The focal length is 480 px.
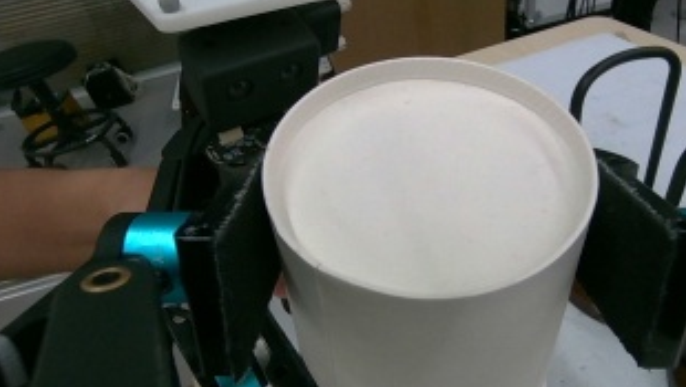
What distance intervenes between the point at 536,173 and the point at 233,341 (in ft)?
0.200

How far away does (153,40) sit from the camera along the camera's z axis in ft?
7.121

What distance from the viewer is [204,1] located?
150mm

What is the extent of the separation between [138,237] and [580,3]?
1527 mm

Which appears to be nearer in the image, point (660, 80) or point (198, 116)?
point (198, 116)

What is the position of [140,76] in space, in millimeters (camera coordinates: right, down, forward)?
(-898, -522, 2246)

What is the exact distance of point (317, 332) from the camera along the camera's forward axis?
8.6 cm

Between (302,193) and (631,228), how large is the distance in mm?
58

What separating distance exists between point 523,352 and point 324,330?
3.6 cm

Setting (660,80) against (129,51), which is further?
(129,51)

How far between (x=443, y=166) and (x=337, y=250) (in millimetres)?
25

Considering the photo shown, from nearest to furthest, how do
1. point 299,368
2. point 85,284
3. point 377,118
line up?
point 85,284 → point 377,118 → point 299,368

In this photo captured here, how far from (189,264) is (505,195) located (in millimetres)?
53

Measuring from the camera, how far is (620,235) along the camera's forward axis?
8.2 centimetres

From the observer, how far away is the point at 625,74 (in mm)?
480

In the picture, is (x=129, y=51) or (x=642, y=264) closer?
(x=642, y=264)

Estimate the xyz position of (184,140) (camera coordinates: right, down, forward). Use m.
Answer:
(-0.056, -0.019, 0.179)

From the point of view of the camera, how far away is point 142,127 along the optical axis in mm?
1937

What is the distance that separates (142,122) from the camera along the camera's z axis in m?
1.974

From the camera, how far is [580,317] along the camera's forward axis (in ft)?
0.889

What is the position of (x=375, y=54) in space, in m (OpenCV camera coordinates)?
(0.136, -0.572, 1.991)

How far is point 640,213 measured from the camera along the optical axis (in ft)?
0.250

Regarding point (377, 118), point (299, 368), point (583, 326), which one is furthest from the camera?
point (583, 326)
